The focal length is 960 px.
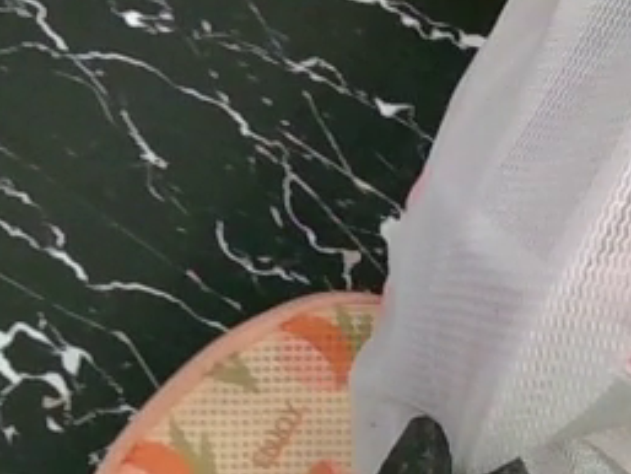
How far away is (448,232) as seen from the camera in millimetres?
129

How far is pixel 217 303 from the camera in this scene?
35.6 cm

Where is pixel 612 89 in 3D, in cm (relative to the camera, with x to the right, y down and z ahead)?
(3.5, -1.8, 11.2)

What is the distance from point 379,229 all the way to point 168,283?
0.079 meters

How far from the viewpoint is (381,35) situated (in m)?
0.369

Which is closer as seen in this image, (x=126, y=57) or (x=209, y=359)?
(x=209, y=359)

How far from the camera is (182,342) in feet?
1.165

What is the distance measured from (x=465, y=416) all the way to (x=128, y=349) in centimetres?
25.5

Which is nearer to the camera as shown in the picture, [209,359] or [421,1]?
[209,359]

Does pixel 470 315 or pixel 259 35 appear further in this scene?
pixel 259 35

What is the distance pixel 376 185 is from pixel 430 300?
0.225 metres

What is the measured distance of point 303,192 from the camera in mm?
360

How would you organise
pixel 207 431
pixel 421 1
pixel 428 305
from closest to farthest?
pixel 428 305
pixel 207 431
pixel 421 1

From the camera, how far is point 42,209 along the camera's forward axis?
0.377 meters

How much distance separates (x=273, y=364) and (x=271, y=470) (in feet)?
0.110

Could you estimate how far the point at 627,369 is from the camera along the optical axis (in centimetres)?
10.5

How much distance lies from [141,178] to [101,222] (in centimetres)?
2.2

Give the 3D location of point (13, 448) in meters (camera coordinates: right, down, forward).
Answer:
(-0.106, 0.076, 0.358)

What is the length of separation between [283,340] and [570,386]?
0.692 ft

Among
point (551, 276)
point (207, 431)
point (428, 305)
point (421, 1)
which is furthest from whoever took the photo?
point (421, 1)

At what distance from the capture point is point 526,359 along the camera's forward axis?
109 mm

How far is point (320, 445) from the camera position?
1.007 ft

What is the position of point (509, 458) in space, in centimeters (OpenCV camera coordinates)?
(2.4, 2.7, 11.4)
